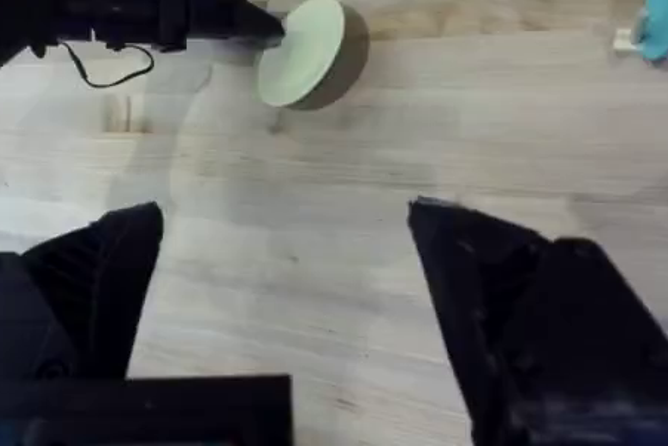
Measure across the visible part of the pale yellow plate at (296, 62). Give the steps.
Real size: about 11.4 cm
Opposite edges: (268, 102), (337, 1)
Size in the image = sqrt((337 - 268)^2 + (102 - 1)^2) = 122 px
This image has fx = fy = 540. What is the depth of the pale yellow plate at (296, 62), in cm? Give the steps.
Distance from the camera = focal length * real size / size in the image = 540 * 11.4 / 122 = 50.5 cm
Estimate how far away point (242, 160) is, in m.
0.567
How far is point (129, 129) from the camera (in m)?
0.643
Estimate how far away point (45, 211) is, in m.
0.704
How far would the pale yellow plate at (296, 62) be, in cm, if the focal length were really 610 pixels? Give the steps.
Distance from the camera = focal length * real size / size in the image = 610 * 11.4 / 122 = 57.0 cm
